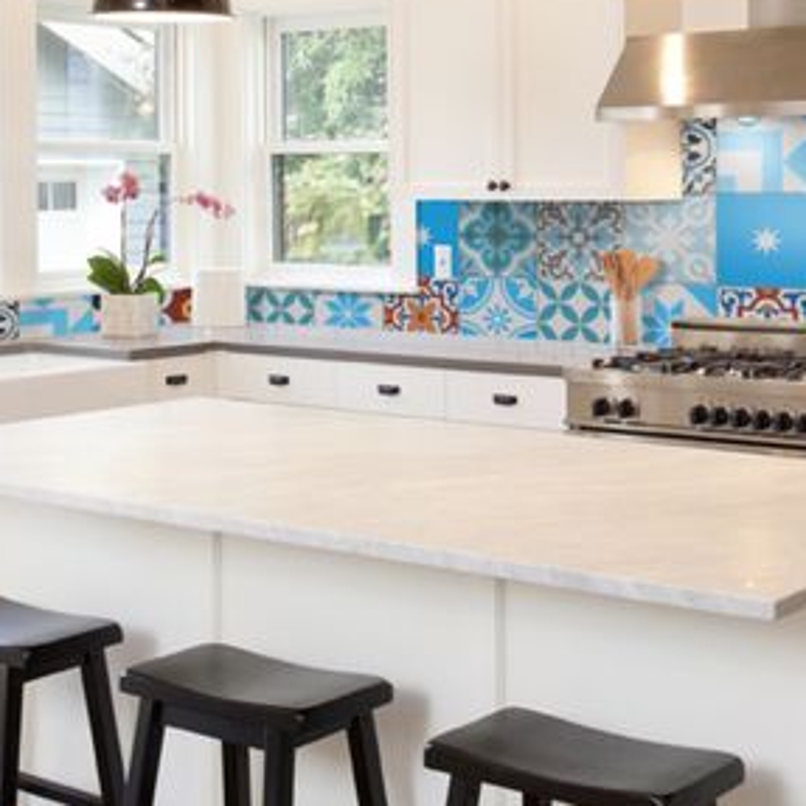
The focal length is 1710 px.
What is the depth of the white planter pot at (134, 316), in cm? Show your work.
Edges: (99, 316), (161, 316)
Real size ≈ 21.2 cm
Size in the image = 161 - 99 = 62 px
Distance from the camera = focal length × real size / size in the image = 1710 × 21.2 / 62 = 584.7 cm
